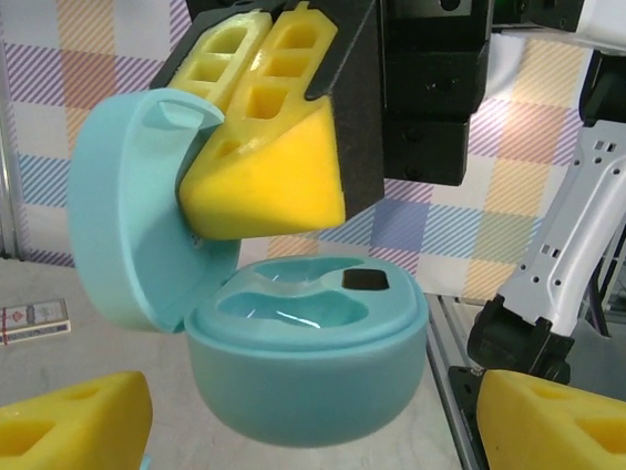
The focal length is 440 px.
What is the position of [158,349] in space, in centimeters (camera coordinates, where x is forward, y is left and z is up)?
(54.6, 19.4, -14.4)

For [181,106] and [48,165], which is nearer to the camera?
[181,106]

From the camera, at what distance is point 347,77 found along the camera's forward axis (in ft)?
0.323

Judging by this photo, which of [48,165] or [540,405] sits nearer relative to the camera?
[540,405]

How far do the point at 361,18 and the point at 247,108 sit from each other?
0.116 feet

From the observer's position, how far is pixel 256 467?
40.2 cm

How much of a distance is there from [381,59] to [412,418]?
1.464 feet

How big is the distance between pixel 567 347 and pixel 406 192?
1.204 feet

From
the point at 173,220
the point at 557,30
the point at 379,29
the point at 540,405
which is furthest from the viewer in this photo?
the point at 557,30

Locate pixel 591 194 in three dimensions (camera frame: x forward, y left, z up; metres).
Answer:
(0.385, -0.248, 0.036)

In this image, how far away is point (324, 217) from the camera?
10.4 cm

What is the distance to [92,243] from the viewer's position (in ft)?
0.254

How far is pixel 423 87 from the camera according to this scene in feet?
0.448

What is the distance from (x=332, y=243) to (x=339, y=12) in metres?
0.654

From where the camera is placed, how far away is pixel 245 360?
7.6cm

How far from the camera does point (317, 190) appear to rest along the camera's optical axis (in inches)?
3.92

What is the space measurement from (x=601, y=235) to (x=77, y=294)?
66.6cm

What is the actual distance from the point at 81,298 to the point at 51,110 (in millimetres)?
322

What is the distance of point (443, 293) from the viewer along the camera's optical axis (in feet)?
2.547

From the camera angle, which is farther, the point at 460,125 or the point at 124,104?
the point at 460,125

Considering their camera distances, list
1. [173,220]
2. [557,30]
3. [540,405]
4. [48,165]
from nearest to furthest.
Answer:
1. [540,405]
2. [173,220]
3. [557,30]
4. [48,165]

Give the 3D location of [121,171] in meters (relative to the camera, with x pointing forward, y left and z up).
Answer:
(0.074, 0.033, 0.011)

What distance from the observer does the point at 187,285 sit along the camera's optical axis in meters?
0.097
